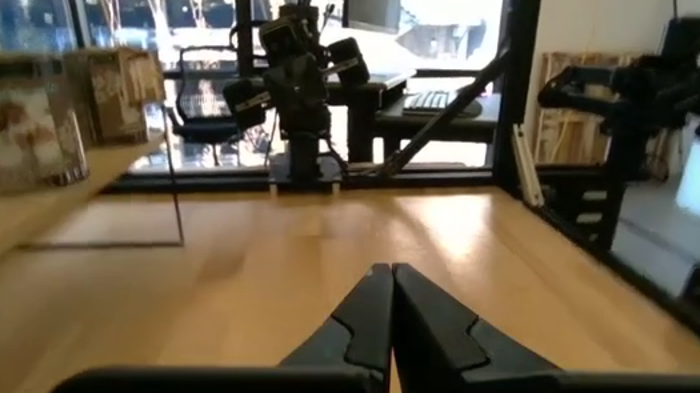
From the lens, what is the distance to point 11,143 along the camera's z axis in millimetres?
275

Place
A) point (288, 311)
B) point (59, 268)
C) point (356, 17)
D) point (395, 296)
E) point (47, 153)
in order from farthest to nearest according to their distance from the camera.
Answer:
1. point (356, 17)
2. point (59, 268)
3. point (288, 311)
4. point (47, 153)
5. point (395, 296)

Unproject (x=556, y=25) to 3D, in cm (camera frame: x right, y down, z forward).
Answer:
(156.0, -128.9, 327.6)

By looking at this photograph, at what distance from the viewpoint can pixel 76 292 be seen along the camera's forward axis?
440mm

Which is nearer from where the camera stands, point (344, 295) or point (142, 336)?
point (142, 336)

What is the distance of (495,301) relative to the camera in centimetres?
43.3

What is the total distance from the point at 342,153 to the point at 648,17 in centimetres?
332.6

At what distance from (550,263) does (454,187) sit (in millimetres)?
292

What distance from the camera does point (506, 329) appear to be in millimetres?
390

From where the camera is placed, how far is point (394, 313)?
7.9 cm

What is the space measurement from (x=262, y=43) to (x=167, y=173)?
13.83 inches

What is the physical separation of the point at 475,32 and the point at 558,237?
339.8cm

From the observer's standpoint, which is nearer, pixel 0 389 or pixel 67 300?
pixel 0 389

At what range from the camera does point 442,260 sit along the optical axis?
0.52 meters

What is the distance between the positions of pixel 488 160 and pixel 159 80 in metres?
0.64

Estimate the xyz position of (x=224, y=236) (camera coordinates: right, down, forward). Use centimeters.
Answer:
(-16.7, 5.3, 57.2)

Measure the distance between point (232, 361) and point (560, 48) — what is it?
366.1 cm

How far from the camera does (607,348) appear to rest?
0.36 metres

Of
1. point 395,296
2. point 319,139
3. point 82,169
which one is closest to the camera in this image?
point 395,296

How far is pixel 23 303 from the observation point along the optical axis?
0.42 m

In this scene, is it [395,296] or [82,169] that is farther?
[82,169]

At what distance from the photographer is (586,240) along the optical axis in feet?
1.83

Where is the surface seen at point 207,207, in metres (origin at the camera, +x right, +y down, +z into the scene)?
(-0.224, 0.017, 0.676)
